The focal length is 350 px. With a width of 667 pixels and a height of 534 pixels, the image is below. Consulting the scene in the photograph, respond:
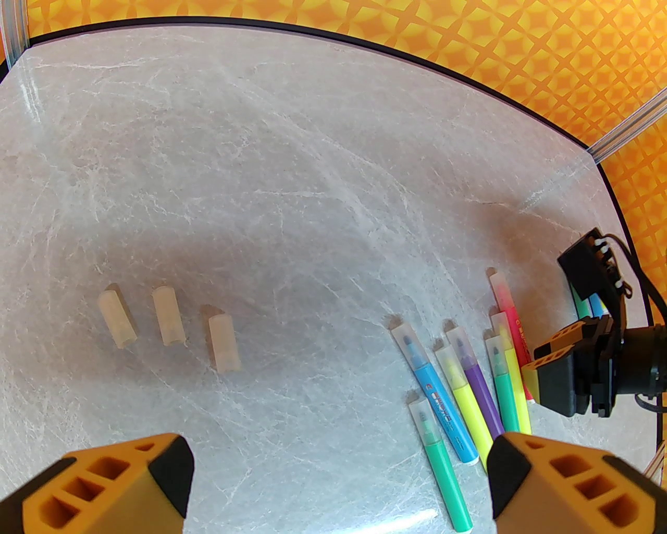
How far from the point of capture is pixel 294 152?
0.950 feet

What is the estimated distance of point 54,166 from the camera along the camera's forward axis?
208mm

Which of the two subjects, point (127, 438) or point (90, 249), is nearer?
point (127, 438)

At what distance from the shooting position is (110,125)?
238 millimetres

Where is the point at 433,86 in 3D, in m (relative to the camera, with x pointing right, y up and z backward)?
(0.141, 0.267, -0.412)

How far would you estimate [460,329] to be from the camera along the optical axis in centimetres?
27.7

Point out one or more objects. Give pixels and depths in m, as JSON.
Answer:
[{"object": "pens", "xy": [481, 387], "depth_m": 0.261}]

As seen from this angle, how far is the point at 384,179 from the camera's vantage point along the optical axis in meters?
0.313

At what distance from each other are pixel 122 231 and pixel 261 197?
11.1 cm

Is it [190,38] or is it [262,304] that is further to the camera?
[190,38]

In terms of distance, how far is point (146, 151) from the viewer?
0.243 meters

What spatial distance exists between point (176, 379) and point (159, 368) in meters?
0.013

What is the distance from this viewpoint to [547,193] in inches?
16.68

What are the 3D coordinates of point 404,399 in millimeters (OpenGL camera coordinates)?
(55, -89, -248)

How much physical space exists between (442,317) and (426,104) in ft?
0.901

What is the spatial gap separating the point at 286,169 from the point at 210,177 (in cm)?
6.4

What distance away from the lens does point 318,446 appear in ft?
0.709

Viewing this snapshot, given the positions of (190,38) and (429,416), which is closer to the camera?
(429,416)
